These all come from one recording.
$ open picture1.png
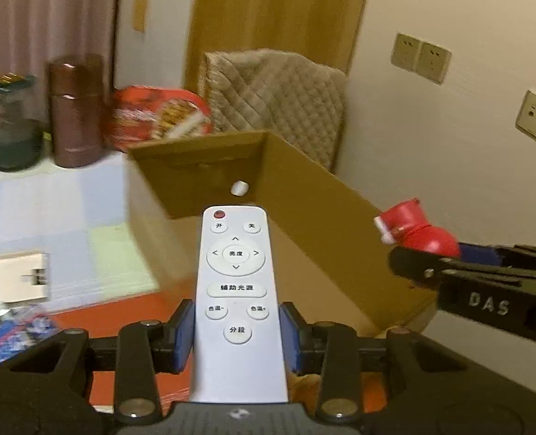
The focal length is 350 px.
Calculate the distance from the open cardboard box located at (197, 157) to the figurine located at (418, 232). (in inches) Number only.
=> 12.4
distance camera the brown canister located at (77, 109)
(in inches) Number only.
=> 19.6
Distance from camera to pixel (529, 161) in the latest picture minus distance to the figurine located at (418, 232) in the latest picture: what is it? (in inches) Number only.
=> 14.7
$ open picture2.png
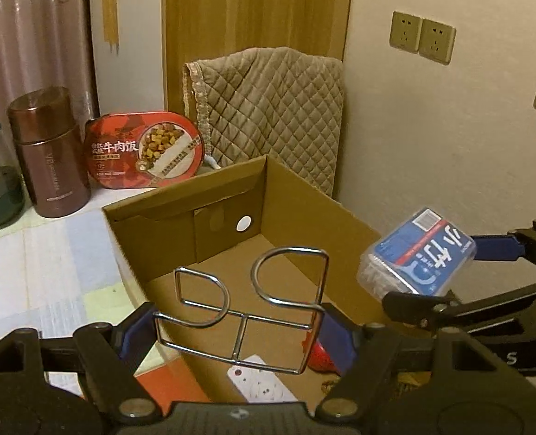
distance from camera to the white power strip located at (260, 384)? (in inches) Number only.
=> 12.2
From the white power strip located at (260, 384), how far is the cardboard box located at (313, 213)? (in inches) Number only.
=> 7.7
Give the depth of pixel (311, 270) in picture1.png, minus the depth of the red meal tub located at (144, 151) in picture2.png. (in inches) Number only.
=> -3.2
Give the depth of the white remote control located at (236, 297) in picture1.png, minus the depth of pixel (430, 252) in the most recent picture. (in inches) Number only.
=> -2.0
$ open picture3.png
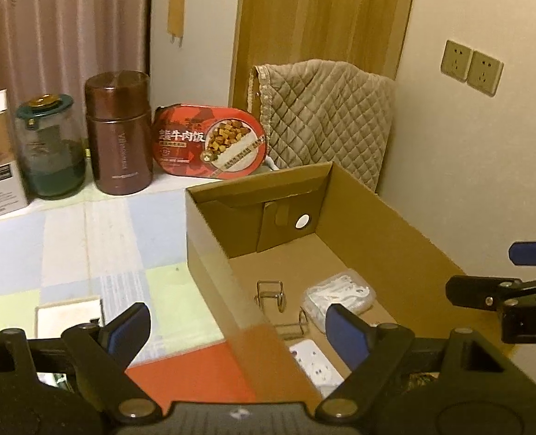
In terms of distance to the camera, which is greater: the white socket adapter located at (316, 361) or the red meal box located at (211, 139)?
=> red meal box
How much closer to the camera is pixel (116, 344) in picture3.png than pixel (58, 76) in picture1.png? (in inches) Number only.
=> 14.1
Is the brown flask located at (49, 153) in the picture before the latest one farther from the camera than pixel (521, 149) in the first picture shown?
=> no
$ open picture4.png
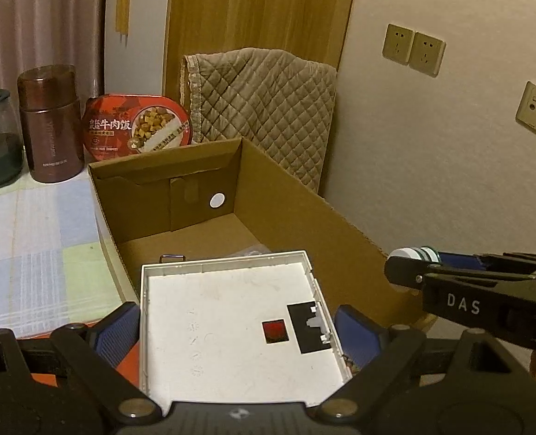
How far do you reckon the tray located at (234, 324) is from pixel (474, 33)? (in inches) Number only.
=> 29.9
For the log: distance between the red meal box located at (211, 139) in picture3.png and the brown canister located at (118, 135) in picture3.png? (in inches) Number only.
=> 6.5
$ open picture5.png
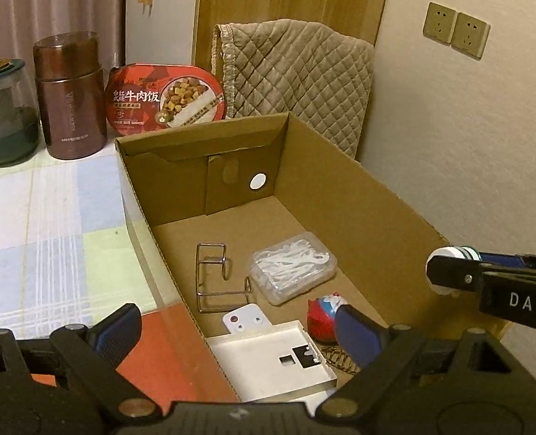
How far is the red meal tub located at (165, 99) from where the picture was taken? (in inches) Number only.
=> 20.8
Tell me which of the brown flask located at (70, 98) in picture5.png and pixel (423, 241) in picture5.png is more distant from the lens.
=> brown flask located at (70, 98) in picture5.png
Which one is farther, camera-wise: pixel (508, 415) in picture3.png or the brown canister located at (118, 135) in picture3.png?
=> brown canister located at (118, 135) in picture3.png
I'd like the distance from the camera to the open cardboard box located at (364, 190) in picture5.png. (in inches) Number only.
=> 13.3
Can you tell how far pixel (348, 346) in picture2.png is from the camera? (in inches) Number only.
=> 4.4
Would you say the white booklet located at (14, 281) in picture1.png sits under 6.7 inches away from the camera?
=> no
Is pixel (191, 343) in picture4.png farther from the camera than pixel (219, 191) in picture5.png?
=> no
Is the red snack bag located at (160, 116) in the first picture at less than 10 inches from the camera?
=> no
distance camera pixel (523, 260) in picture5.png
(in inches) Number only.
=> 7.0
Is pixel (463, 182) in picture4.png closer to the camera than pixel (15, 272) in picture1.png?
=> no
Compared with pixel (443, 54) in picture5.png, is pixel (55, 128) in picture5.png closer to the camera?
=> yes
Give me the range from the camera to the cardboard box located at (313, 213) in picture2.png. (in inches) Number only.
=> 15.5
